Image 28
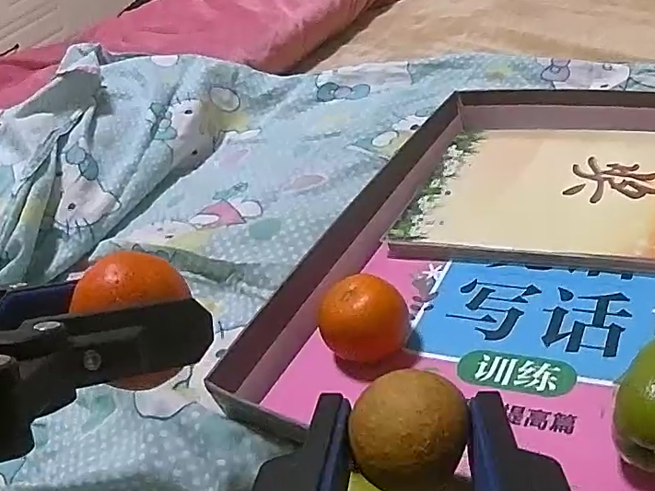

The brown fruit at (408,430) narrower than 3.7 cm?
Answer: Yes
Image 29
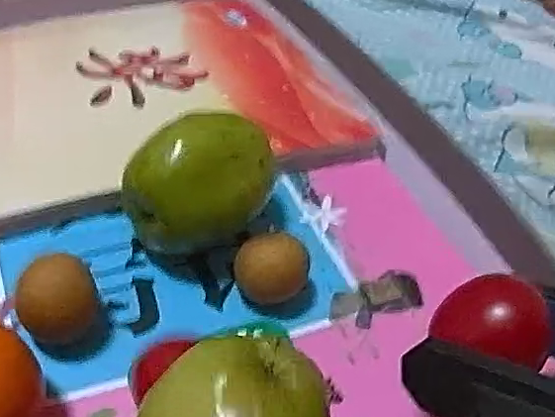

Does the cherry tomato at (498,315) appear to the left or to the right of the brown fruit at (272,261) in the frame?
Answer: Right
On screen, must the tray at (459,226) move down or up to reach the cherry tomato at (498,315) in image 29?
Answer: Down
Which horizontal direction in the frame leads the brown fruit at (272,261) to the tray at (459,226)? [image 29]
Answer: Right
